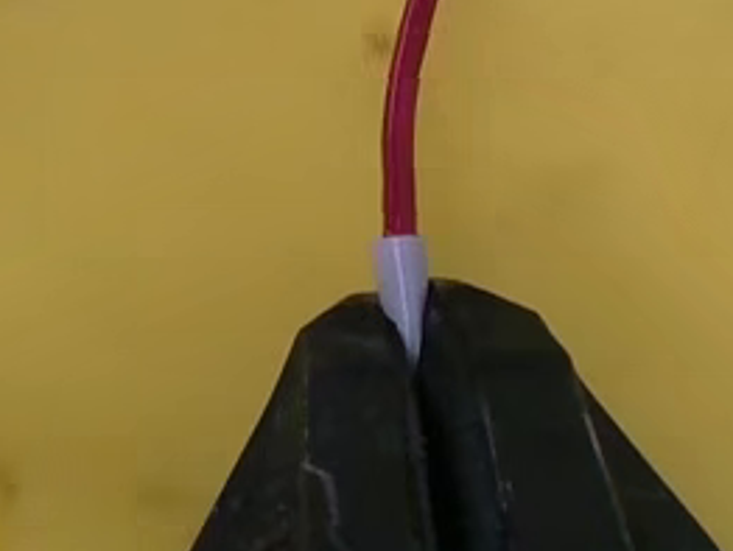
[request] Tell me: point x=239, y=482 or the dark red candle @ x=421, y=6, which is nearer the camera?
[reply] Point x=239, y=482
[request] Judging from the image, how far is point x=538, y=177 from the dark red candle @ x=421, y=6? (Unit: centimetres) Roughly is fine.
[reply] 2 centimetres
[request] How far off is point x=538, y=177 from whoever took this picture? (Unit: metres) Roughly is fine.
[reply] 0.12 metres
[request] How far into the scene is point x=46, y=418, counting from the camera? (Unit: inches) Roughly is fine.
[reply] 4 inches
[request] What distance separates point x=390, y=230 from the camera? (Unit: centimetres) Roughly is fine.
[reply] 10 centimetres
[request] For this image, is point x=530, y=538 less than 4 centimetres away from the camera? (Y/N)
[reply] N
